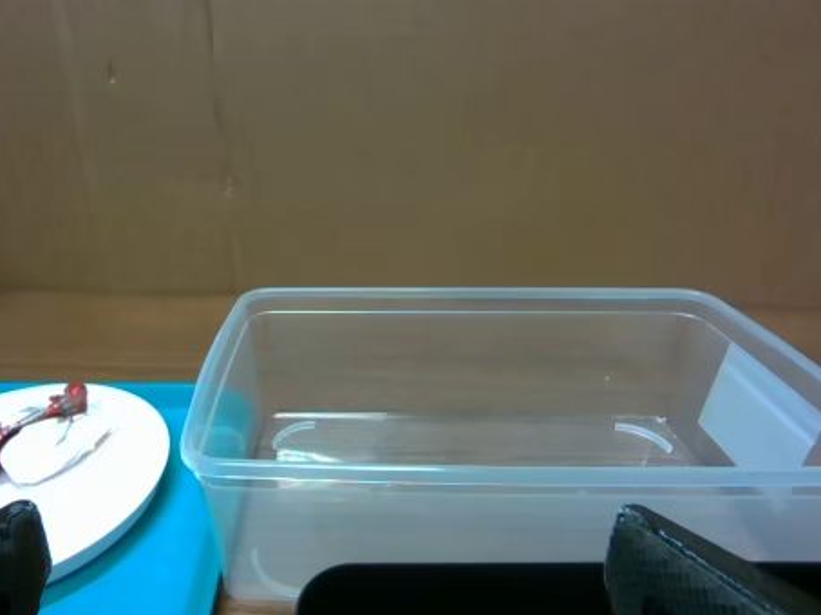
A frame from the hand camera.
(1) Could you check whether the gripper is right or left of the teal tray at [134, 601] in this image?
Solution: right
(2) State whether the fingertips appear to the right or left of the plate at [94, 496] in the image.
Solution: right
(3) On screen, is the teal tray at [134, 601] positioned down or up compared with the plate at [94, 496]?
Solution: down
